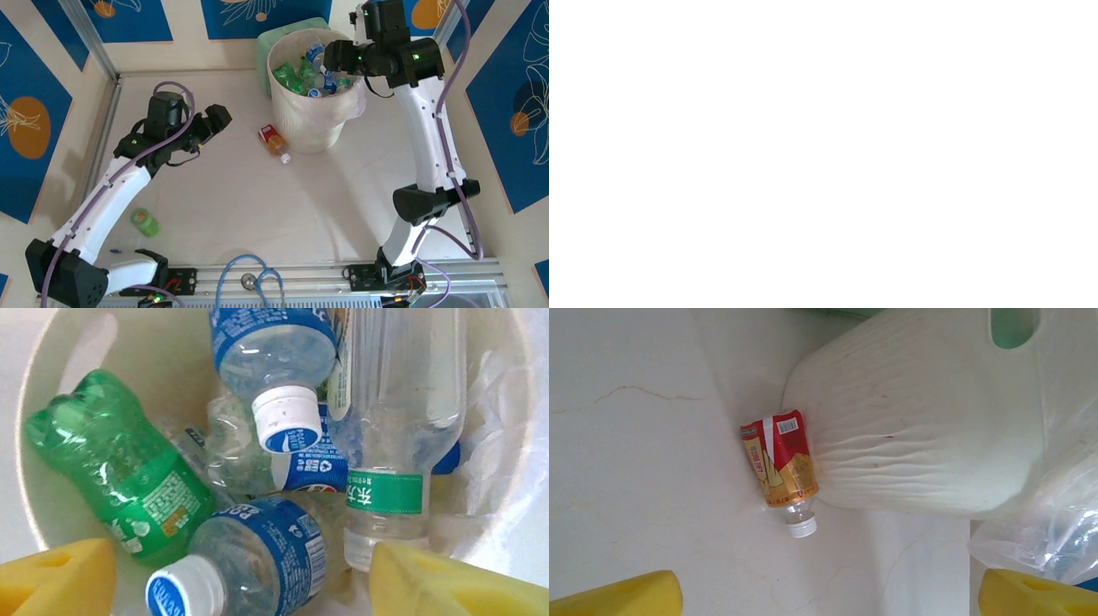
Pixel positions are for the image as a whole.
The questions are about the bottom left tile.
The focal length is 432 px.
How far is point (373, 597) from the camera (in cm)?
9.4
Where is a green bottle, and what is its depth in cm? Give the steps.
Position in the image: (114, 462)
Endpoints: (87, 501), (165, 438)
Size in the image = √((165 − 87)² + (501 − 438)²) = 100 px
True size ≈ 5.4 cm
Distance from the camera = focal length × true size / size in the image = 432 × 5.4 / 100 = 23.3 cm
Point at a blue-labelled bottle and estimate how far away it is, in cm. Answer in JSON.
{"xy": [268, 336], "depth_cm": 19.9}
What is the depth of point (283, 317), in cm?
20.1
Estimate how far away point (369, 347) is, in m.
0.21
